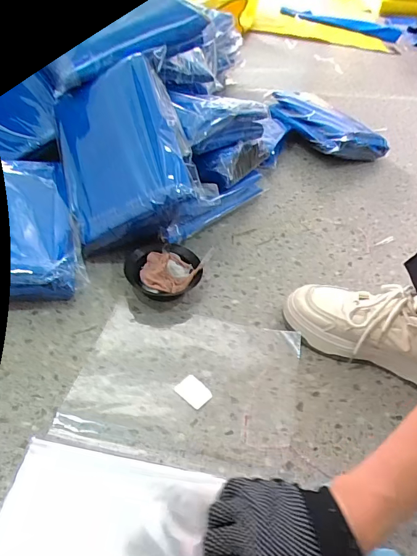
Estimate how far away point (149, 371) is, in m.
0.48
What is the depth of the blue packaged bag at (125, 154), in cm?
60.3
